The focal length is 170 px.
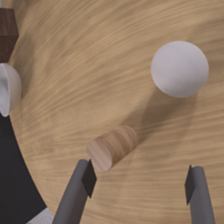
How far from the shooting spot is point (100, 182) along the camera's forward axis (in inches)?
8.70

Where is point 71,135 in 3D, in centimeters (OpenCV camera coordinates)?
(-6.0, 3.2, 23.4)

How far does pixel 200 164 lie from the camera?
5.25 inches

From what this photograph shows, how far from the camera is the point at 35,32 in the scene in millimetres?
255

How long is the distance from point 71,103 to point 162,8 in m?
0.157

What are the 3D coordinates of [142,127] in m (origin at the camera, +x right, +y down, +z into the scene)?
(0.030, 0.016, 0.164)

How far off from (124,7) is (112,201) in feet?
0.813

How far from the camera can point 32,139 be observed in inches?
12.63

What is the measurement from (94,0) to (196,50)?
5.79 inches

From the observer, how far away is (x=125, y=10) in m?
0.153

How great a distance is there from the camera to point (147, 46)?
0.146 m

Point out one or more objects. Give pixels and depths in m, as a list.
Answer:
- bowl (3,89): 0.328 m
- ball (179,69): 0.093 m
- cylinder (112,147): 0.136 m
- bin (3,41): 0.279 m

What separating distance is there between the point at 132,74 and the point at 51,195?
0.332 metres

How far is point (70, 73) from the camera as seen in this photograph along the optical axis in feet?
0.696

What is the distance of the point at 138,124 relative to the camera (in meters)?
0.166
